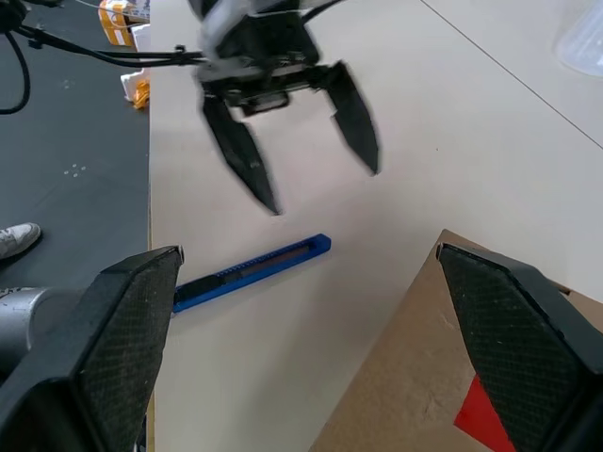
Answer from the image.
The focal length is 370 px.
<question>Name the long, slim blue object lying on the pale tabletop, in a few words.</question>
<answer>A blue utility knife</answer>
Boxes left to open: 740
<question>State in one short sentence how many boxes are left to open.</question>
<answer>There are 740 boxes left to open.</answer>
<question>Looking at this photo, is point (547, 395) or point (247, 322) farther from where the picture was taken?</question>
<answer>The farther one is point (247, 322).</answer>
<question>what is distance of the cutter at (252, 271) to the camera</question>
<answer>Estimated at 23.7 centimeters.</answer>
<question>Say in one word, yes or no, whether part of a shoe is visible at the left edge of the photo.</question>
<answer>Yes</answer>
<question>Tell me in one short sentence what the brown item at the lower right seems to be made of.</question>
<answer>It seems to be made of cardboard.</answer>
